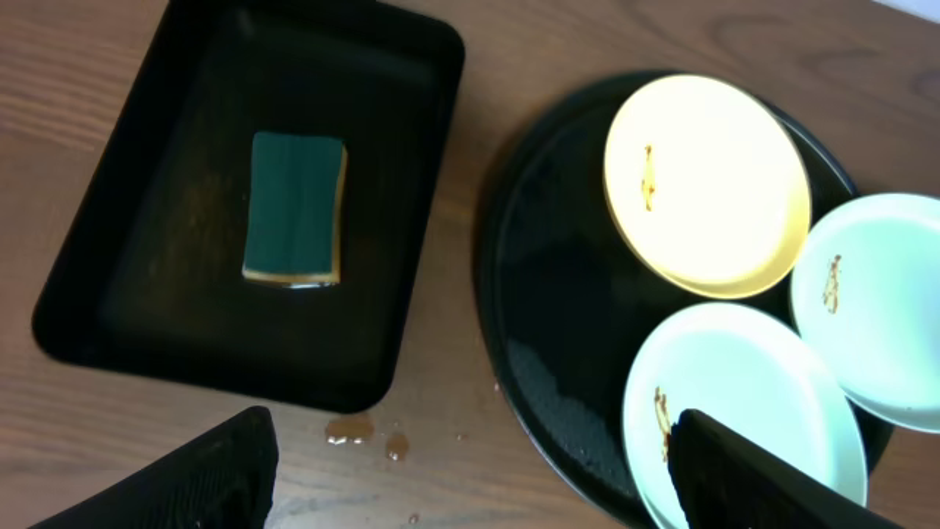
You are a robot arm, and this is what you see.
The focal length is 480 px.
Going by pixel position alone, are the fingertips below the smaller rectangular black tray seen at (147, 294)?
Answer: Yes.
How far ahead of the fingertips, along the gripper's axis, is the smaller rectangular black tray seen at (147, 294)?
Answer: 18.0 cm in the pointing direction.
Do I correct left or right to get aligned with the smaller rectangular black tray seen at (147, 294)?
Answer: Left, judging by the image.
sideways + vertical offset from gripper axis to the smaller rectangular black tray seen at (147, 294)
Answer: Shift 19.9 cm left and 7.1 cm down.
